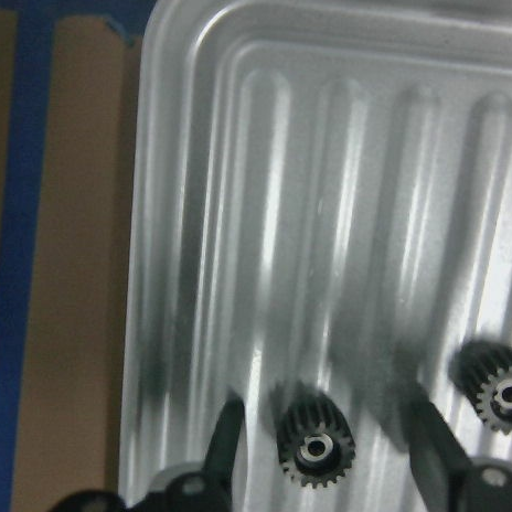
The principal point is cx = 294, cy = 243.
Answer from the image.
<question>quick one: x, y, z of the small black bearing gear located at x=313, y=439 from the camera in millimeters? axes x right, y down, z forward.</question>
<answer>(5, 55, 144)</answer>
